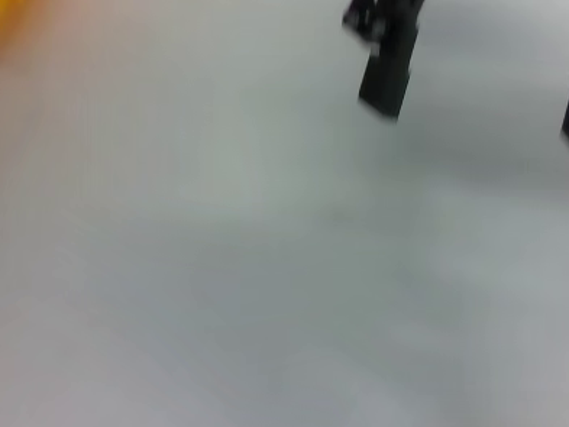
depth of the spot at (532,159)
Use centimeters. approx. 37.6 cm
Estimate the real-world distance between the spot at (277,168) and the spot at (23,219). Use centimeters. approx. 10.2 cm
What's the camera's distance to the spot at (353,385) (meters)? approx. 0.303 m
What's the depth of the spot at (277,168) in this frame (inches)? approx. 14.0 in
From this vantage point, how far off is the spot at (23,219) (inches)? approx. 12.9 in
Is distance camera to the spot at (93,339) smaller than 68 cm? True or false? true
